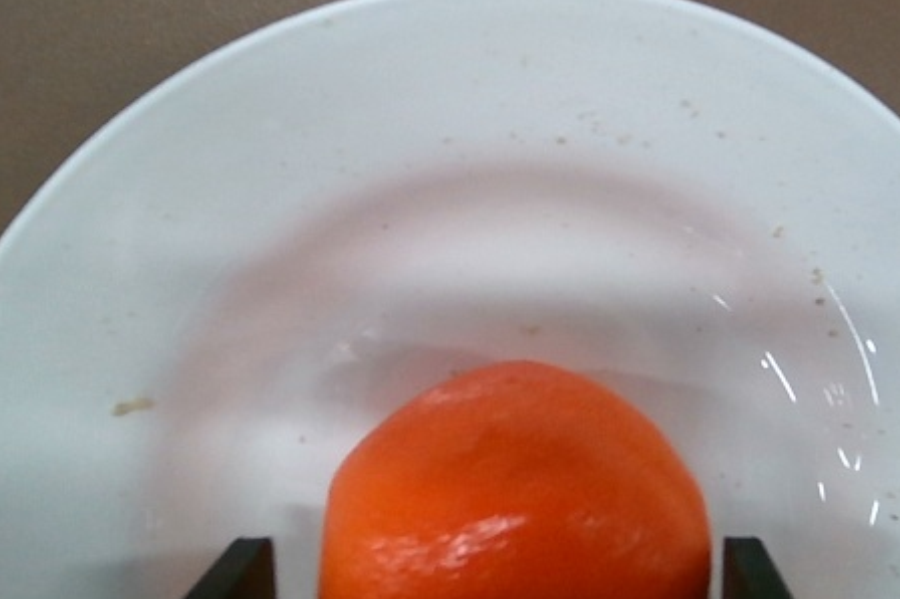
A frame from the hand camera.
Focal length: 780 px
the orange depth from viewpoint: 0.119 metres
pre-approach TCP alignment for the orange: right by 0.006 metres; up by 0.023 metres
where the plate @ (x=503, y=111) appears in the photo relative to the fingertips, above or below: above
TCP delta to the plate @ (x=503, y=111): right by 0.002 metres; up by 0.092 metres; back by 0.012 metres
